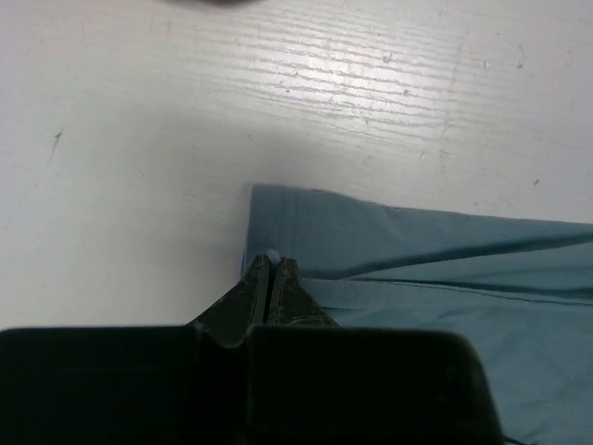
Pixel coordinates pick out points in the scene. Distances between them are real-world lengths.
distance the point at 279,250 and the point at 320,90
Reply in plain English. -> About 8.6 cm, straight-line.
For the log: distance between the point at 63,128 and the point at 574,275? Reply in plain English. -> approx 28.4 cm
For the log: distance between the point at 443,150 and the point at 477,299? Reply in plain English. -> approx 8.2 cm
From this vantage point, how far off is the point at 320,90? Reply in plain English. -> The point at 320,90 sits about 18.6 cm away.
